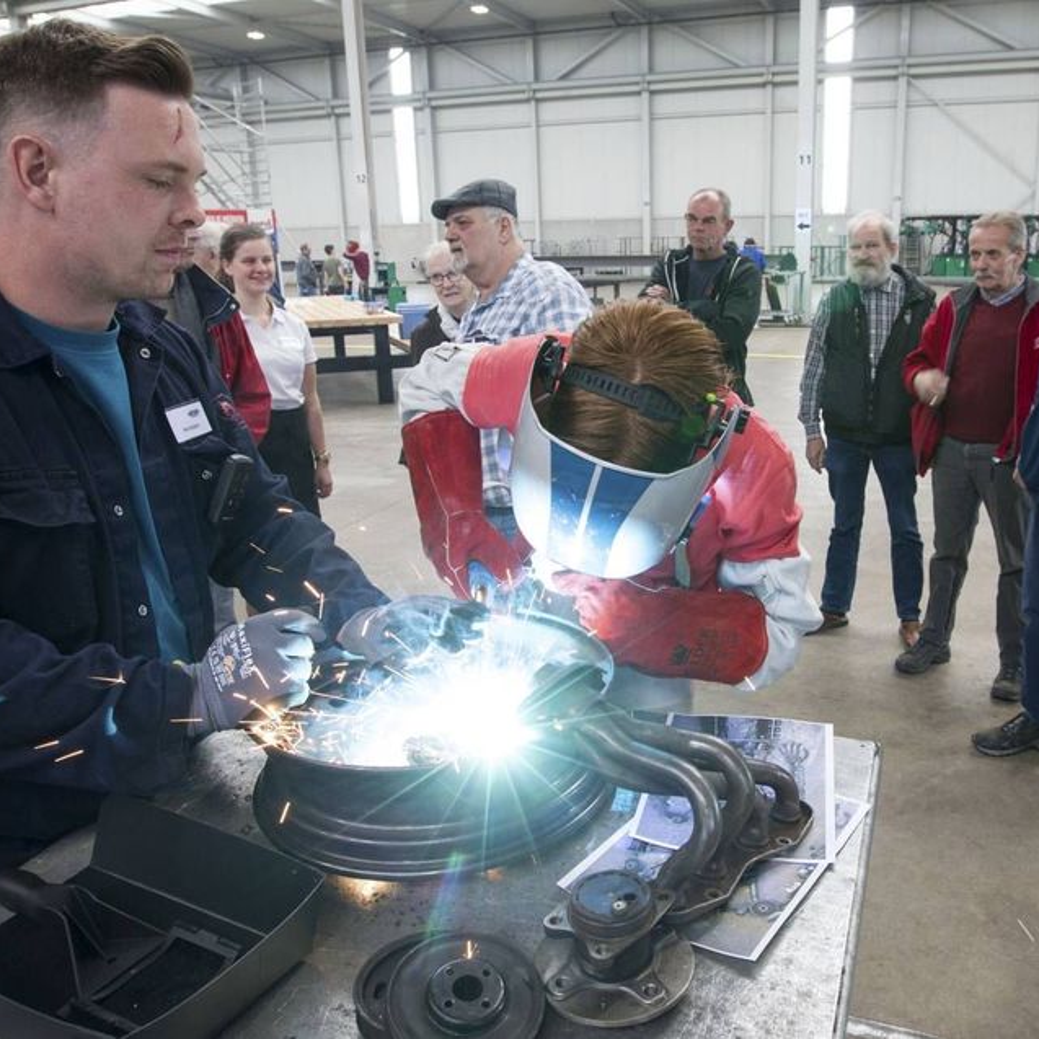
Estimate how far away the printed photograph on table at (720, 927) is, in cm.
107.9
